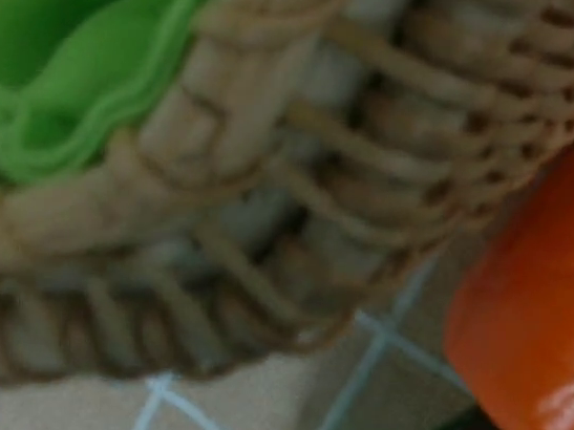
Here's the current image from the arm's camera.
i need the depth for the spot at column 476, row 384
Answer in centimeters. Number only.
14.5
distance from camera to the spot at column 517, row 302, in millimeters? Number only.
140
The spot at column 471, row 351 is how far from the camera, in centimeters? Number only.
14.6
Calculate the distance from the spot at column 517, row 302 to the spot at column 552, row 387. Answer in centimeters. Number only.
1.4
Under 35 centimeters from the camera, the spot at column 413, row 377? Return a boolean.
True
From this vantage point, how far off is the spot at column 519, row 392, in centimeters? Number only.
13.9
